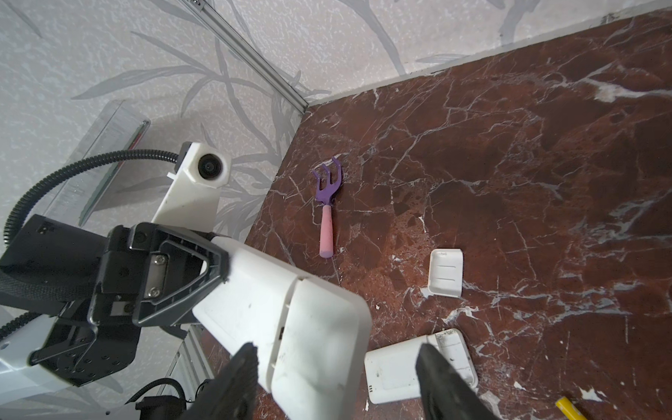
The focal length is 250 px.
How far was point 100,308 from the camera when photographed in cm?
16.9

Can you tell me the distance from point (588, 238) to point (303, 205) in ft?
1.578

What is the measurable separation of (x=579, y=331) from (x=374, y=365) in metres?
0.212

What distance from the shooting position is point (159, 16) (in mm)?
603

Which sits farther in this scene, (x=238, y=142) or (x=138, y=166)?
(x=238, y=142)

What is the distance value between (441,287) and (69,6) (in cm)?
85.2

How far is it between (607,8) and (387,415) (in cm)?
56.0

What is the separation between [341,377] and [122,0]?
83.2 cm

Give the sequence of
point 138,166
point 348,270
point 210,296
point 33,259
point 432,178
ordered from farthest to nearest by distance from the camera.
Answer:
point 138,166
point 348,270
point 432,178
point 33,259
point 210,296

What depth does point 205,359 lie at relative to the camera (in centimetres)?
62.0

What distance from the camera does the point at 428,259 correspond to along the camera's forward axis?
34.9cm

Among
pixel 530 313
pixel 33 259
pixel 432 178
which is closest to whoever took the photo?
pixel 33 259

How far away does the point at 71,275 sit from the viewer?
20.2 cm

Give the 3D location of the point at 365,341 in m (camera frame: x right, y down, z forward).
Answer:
(0.012, 0.049, 0.101)

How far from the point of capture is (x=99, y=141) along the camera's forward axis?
486 millimetres

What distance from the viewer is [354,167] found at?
0.531 meters

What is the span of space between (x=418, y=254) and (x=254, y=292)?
28.0cm

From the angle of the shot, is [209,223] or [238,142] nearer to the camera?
[209,223]

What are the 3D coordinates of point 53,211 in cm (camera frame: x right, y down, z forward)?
(-57.5, 0.2, 50.9)

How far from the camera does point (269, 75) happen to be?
0.769m

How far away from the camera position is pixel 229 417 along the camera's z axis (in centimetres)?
7.1

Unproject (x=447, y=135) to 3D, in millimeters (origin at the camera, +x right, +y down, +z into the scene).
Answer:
(179, -113, 409)

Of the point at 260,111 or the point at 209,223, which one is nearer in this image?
the point at 209,223
